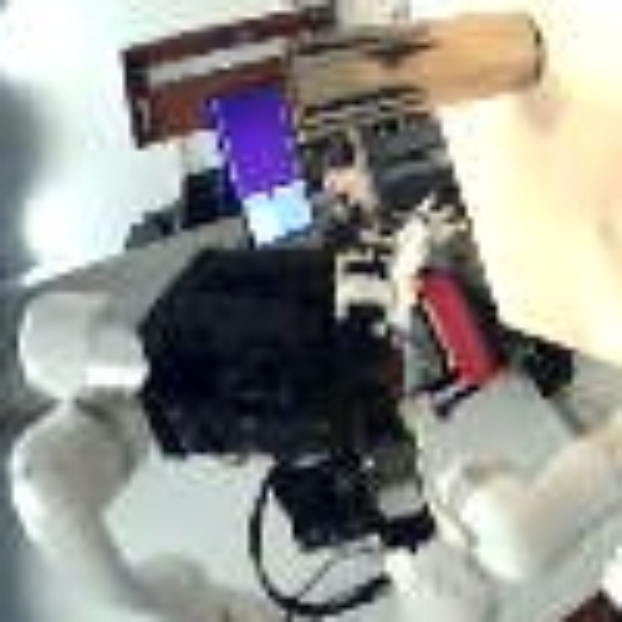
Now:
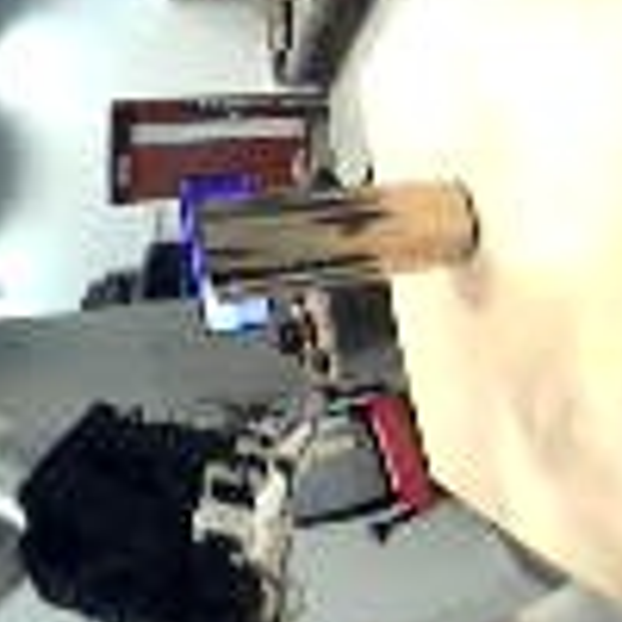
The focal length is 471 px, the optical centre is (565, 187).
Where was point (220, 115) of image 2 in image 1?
[231, 43]
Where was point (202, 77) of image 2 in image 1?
[205, 12]
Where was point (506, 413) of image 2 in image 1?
[582, 228]
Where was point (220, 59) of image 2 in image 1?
out of view
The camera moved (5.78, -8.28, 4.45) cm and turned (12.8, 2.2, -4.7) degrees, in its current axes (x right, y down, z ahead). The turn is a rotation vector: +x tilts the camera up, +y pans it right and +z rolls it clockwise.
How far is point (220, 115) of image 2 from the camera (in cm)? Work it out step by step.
In image 1: (231, 43)
Lens distortion: too large to triangulate
Estimated depth ≈ 355.5 cm
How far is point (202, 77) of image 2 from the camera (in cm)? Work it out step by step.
In image 1: (205, 12)
Lens distortion: too large to triangulate
Estimated depth ≈ 343.1 cm
